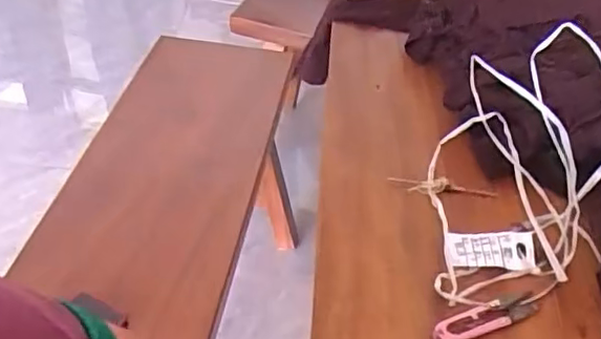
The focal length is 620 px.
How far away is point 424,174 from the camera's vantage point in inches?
23.38

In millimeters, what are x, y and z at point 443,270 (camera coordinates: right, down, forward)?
(114, 81, 490)

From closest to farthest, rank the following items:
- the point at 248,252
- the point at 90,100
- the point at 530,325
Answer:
the point at 530,325 → the point at 248,252 → the point at 90,100

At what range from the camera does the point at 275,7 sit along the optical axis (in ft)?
4.82

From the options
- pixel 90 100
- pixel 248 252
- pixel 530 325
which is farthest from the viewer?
pixel 90 100

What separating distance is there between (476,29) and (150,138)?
1.902 ft

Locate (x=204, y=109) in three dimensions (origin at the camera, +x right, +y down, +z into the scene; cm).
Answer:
(-15.3, -9.5, 99.4)

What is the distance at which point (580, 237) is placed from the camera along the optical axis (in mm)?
523

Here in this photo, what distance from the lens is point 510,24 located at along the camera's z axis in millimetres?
653

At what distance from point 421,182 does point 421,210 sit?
3.7 cm

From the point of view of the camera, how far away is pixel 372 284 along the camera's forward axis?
19.52 inches

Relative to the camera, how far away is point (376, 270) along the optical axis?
50.6cm

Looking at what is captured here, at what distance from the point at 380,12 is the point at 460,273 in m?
0.42

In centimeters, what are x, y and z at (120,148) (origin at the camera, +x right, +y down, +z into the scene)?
(-30.3, -3.6, 106.3)

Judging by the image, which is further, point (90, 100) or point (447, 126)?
point (90, 100)

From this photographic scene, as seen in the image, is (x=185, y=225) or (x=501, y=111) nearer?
(x=501, y=111)

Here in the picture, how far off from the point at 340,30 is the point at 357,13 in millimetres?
33

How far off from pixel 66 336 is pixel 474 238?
353 millimetres

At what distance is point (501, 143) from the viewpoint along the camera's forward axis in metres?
0.58

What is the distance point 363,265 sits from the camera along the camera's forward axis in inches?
20.26

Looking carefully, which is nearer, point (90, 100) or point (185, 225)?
point (185, 225)

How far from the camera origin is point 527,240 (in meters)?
0.52

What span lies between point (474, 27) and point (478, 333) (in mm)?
363
